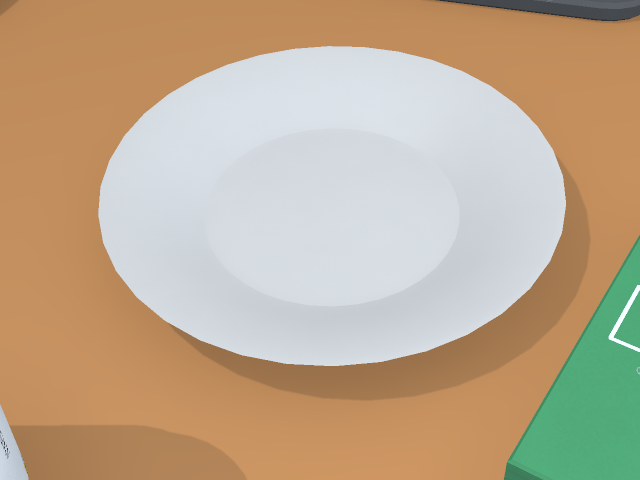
the plate near <332, 206> vs the point at <441, 6> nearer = the plate near <332, 206>
the point at <106, 217> distance from viewpoint = 38.4 cm
the point at <466, 312> camera distance = 35.0 cm
